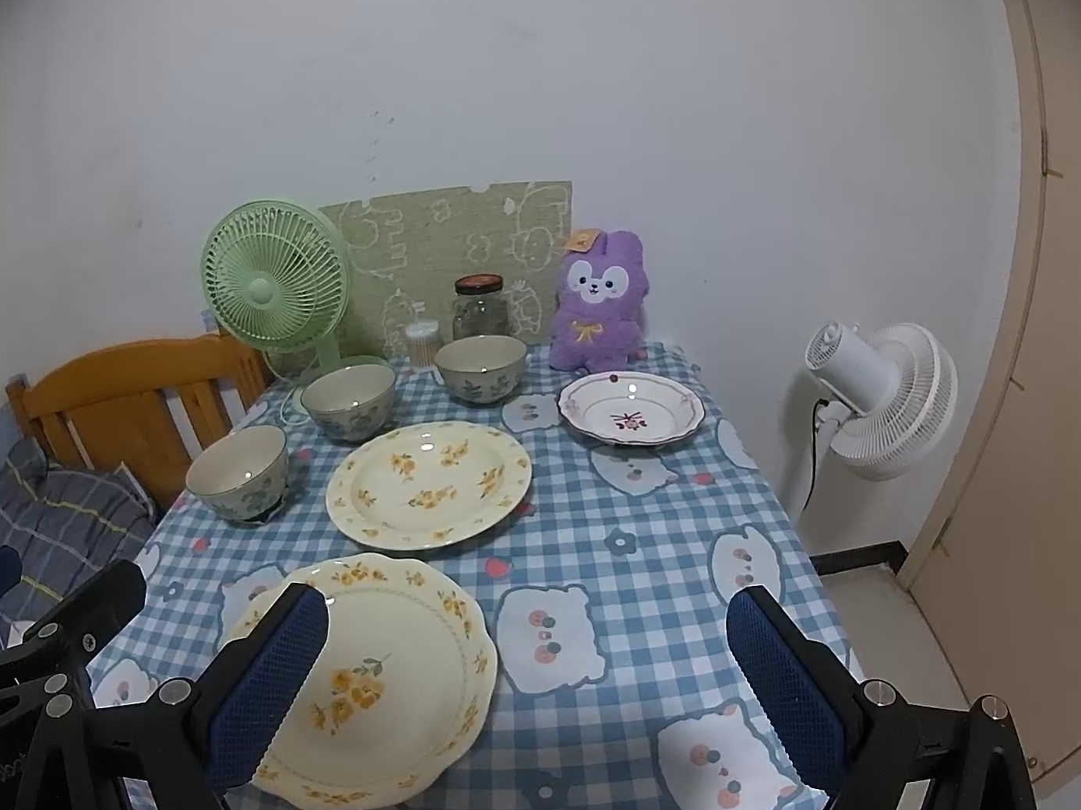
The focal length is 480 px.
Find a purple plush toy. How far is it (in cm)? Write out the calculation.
Position in the image: (597, 333)
Opposite edges: (558, 295), (639, 306)
Size in the image = sqrt((639 - 558)**2 + (306 - 295)**2) = 82 px
Physical size ~ 12.0 cm
Depth = focal length * physical size / size in the image = 480 * 12.0 / 82 = 70.2 cm
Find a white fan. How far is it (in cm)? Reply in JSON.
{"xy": [891, 379], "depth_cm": 61.2}
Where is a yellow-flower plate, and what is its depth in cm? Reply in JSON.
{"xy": [394, 699], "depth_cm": 29.7}
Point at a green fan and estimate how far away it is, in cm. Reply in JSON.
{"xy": [272, 260], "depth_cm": 48.7}
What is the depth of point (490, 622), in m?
0.360
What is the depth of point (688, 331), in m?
0.792
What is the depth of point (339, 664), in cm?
32.0
